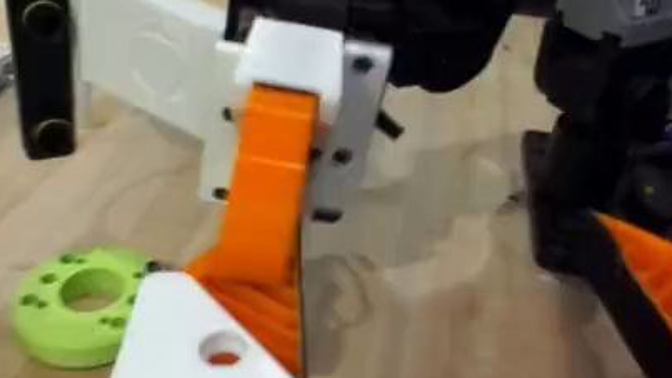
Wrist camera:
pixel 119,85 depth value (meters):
0.280
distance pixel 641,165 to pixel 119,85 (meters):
0.424
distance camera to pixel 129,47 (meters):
0.270
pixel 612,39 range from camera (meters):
0.398
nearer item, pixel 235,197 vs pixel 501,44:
pixel 235,197
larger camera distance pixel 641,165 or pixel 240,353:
pixel 641,165
